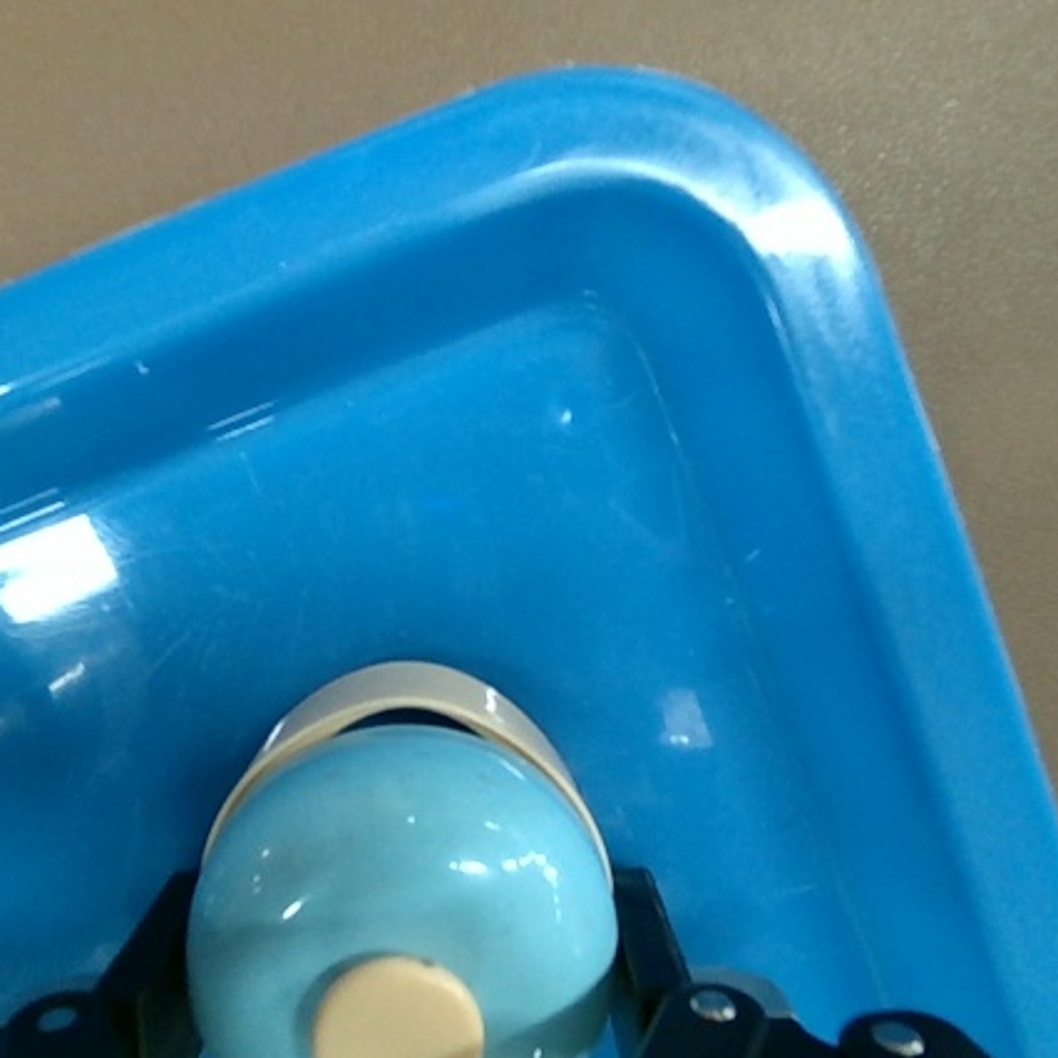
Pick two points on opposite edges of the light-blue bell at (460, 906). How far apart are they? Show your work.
Real size ≈ 5.3 cm
Opposite edges: (192, 906), (614, 906)
Apparent size = 614 - 192 = 422 px
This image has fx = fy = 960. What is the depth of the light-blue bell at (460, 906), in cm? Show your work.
Distance from the camera = focal length * real size / apparent size = 960 * 5.3 / 422 = 12.1 cm
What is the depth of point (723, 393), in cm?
13.5
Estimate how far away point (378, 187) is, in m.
0.114
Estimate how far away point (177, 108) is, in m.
0.147
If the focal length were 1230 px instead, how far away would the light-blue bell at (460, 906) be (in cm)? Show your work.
Distance from the camera = focal length * real size / apparent size = 1230 * 5.3 / 422 = 15.4 cm
